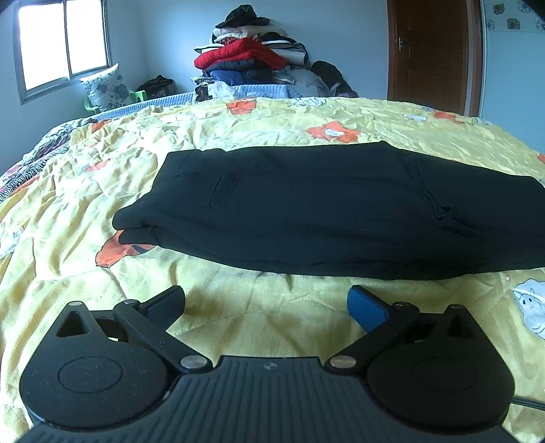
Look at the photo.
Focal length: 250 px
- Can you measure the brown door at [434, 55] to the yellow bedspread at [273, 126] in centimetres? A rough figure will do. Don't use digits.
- Two hundred thirty-eight centimetres
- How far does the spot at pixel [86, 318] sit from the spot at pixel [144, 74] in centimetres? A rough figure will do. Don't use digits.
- Three hundred eight centimetres
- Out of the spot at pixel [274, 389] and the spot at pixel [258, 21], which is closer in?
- The spot at pixel [274, 389]
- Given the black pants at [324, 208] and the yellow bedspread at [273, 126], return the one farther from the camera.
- The yellow bedspread
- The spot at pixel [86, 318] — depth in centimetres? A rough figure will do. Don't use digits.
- Seven centimetres
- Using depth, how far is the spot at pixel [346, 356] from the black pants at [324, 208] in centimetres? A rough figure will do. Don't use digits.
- Sixteen centimetres
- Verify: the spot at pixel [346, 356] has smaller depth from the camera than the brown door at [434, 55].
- Yes
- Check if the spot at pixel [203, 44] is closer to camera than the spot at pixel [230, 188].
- No
